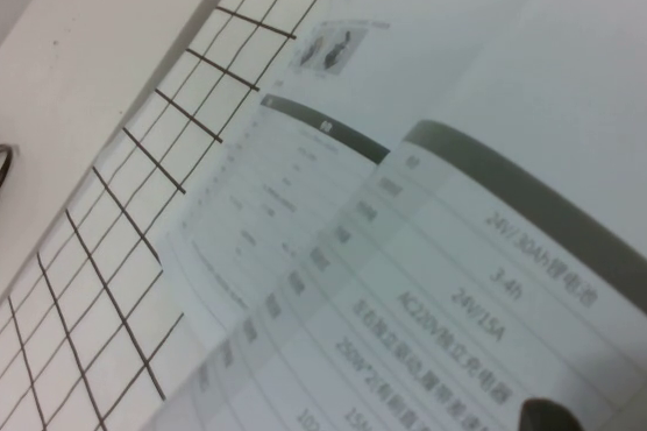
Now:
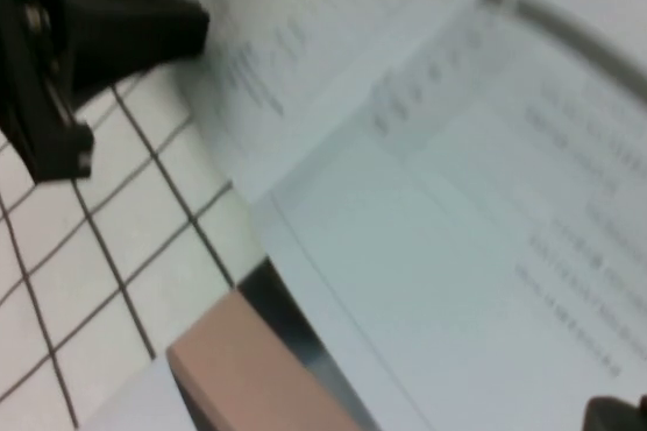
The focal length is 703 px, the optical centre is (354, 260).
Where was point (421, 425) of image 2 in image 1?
out of view
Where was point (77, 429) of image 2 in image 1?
out of view
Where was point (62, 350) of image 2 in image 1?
out of view
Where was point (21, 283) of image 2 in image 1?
out of view
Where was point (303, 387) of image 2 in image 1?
out of view
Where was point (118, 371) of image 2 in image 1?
out of view
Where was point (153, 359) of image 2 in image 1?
out of view
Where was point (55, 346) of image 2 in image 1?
out of view
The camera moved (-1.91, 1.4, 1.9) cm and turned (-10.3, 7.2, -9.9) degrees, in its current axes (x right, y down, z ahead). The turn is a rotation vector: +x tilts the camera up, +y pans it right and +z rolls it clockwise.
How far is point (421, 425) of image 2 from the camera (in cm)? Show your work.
Same point in image 1: out of view, so can't triangulate
Depth by eye ≈ 20.5 cm
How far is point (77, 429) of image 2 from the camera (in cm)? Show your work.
Same point in image 1: out of view, so can't triangulate
Depth by eye ≈ 28.8 cm
